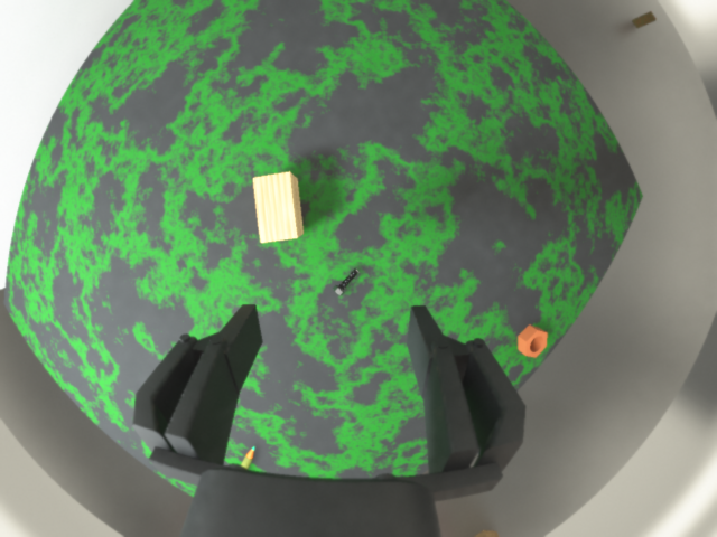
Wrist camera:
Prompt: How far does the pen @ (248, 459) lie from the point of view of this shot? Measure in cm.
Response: 27cm

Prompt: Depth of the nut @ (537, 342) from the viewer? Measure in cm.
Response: 28cm

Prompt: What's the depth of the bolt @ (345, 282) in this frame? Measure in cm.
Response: 24cm

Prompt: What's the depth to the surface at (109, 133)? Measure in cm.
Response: 19cm

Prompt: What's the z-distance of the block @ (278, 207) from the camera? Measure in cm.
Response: 19cm

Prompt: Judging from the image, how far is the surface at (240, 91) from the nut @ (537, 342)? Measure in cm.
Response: 41cm

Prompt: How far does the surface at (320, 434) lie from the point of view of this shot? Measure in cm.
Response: 28cm

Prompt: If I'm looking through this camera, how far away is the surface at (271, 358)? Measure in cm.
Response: 26cm

